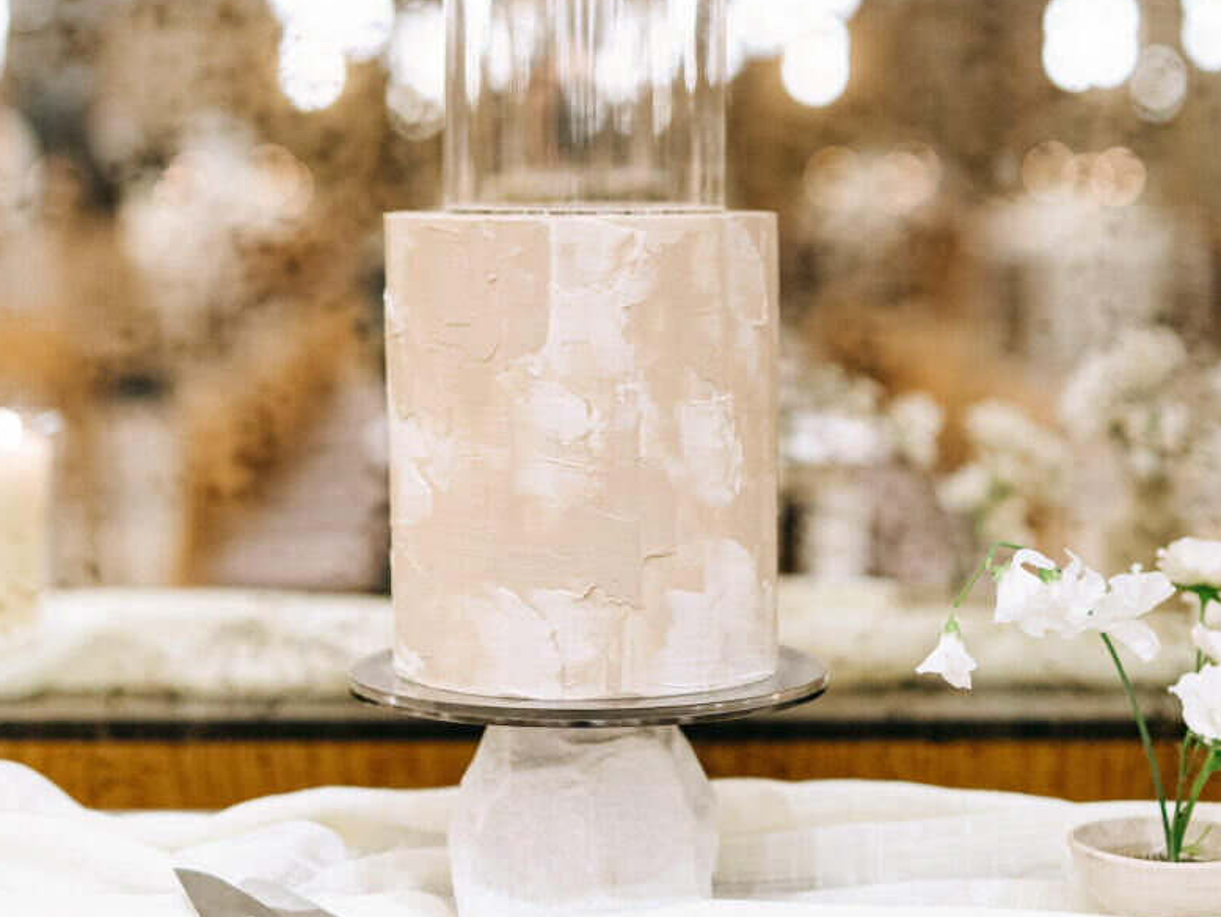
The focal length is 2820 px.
the wedding cake near [594, 107] ↔ the silver cake stand near [620, 712] distance ... 1.1 feet
real length of the silver cake stand near [620, 712] ... 0.8 feet
